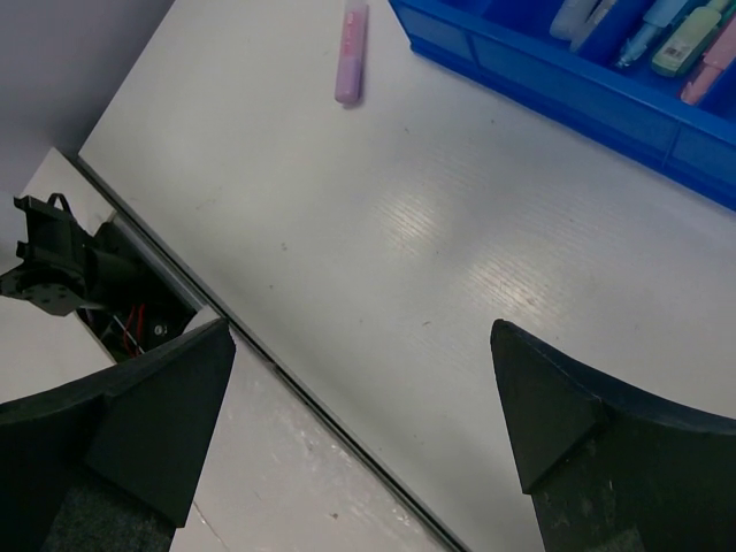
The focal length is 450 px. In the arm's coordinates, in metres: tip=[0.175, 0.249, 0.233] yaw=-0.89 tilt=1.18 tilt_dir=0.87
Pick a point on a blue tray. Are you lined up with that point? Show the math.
Blue tray: at (497, 43)
Where the gripper would land if it went straight down: (494, 368)
Error right in the image ≈ 0.034 m
Error up in the image ≈ 0.212 m
Image right, in the arm's axes = (cos(yaw), sin(yaw)) = (cos(-0.89), sin(-0.89)) = (0.629, -0.777)
Image up, in the arm's axes = (-sin(yaw), cos(yaw)) = (0.777, 0.629)
Move = error right · image right + error up · image up = 0.034 · (0.629, -0.777) + 0.212 · (0.777, 0.629) = (0.186, 0.107) m
Goal = tip + move = (0.175, 0.249) + (0.186, 0.107) = (0.361, 0.356) m
Length of the move = √(0.186² + 0.107²) = 0.215 m
Lined up (within 0.02 m)? 0.215 ≥ 0.02, so no
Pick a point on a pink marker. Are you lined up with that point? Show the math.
Pink marker: at (351, 85)
Where the gripper would land if it went straight down: (494, 368)
Error right in the image ≈ -0.112 m
Error up in the image ≈ 0.267 m
Image right, in the arm's axes = (cos(yaw), sin(yaw)) = (cos(-0.89), sin(-0.89)) = (0.629, -0.777)
Image up, in the arm's axes = (-sin(yaw), cos(yaw)) = (0.777, 0.629)
Move = error right · image right + error up · image up = -0.112 · (0.629, -0.777) + 0.267 · (0.777, 0.629) = (0.137, 0.255) m
Goal = tip + move = (0.175, 0.249) + (0.137, 0.255) = (0.312, 0.504) m
Length of the move = √(0.137² + 0.255²) = 0.289 m
Lined up (within 0.02 m)? 0.289 ≥ 0.02, so no
